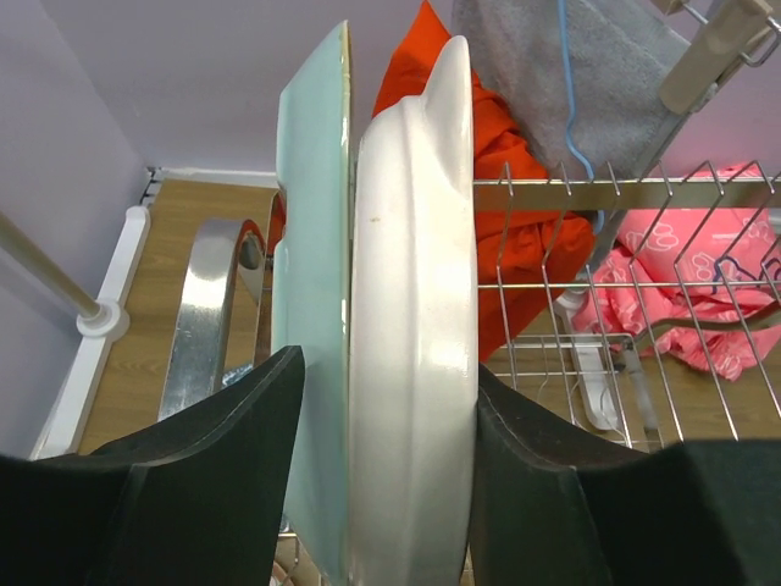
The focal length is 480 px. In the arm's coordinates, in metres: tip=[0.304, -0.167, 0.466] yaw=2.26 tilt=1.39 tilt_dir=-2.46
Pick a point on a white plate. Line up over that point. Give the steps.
White plate: pixel (413, 318)
Where the gripper would land: (373, 359)
Error right in the image ≈ 0.008 m
Error up in the image ≈ -0.011 m, ignoring height (the point only appears above the landing spot because of the viewpoint)
Image right, in the arm's axes = (cos(yaw), sin(yaw)) = (cos(2.26), sin(2.26)) = (-0.636, 0.772)
Image up, in the arm's axes = (-sin(yaw), cos(yaw)) = (-0.772, -0.636)
Move = error right × image right + error up × image up = 0.008 × (-0.636, 0.772) + (-0.011) × (-0.772, -0.636) = (0.003, 0.013) m
Target = tip + move = (0.304, -0.167) + (0.003, 0.013) = (0.307, -0.154) m
Distance to move = √(0.003² + 0.013²) = 0.013 m
Lined up before the move (within 0.02 m)? 0.013 < 0.02, so yes
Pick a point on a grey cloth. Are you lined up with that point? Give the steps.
Grey cloth: pixel (625, 49)
Where the gripper would land: (373, 359)
Error right in the image ≈ 0.135 m
Error up in the image ≈ 0.192 m
Image right, in the arm's axes = (cos(yaw), sin(yaw)) = (cos(2.26), sin(2.26)) = (-0.636, 0.772)
Image up, in the arm's axes = (-sin(yaw), cos(yaw)) = (-0.772, -0.636)
Move = error right × image right + error up × image up = 0.135 × (-0.636, 0.772) + 0.192 × (-0.772, -0.636) = (-0.234, -0.018) m
Target = tip + move = (0.304, -0.167) + (-0.234, -0.018) = (0.070, -0.185) m
Distance to move = √((-0.234)² + (-0.018)²) = 0.235 m
Lined up (within 0.02 m)? 0.235 ≥ 0.02, so no
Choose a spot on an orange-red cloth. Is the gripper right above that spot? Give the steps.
Orange-red cloth: pixel (500, 145)
Where the gripper would land: (373, 359)
Error right in the image ≈ 0.095 m
Error up in the image ≈ 0.233 m
Image right, in the arm's axes = (cos(yaw), sin(yaw)) = (cos(2.26), sin(2.26)) = (-0.636, 0.772)
Image up, in the arm's axes = (-sin(yaw), cos(yaw)) = (-0.772, -0.636)
Move = error right × image right + error up × image up = 0.095 × (-0.636, 0.772) + 0.233 × (-0.772, -0.636) = (-0.240, -0.075) m
Target = tip + move = (0.304, -0.167) + (-0.240, -0.075) = (0.064, -0.242) m
Distance to move = √((-0.240)² + (-0.075)²) = 0.251 m
Lined up (within 0.02 m)? 0.251 ≥ 0.02, so no
